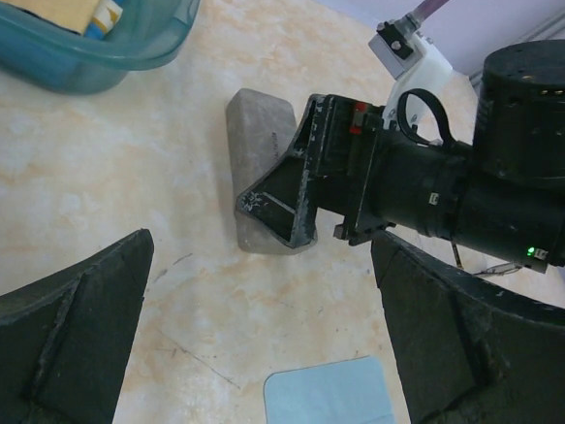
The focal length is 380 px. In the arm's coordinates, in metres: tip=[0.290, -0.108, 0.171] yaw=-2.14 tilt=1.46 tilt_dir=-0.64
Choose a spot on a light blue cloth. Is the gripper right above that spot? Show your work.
Light blue cloth: at (344, 392)
Spot straight below the gripper: (148, 323)
Gap right in the picture ≈ 0.180 m
Gap up in the picture ≈ -0.034 m
Picture right, in the arm's axes = (cos(yaw), sin(yaw)) = (cos(-2.14), sin(-2.14)) = (-0.539, -0.842)
Picture up, in the arm's axes = (-sin(yaw), cos(yaw)) = (0.842, -0.539)
Move = gap right × picture right + gap up × picture up = 0.180 × (-0.539, -0.842) + (-0.034) × (0.842, -0.539) = (-0.126, -0.133) m
New position = tip + move = (0.290, -0.108) + (-0.126, -0.133) = (0.164, -0.241) m
Distance to move = √((-0.126)² + (-0.133)²) = 0.183 m
Lined up (within 0.02 m)? 0.183 ≥ 0.02, so no
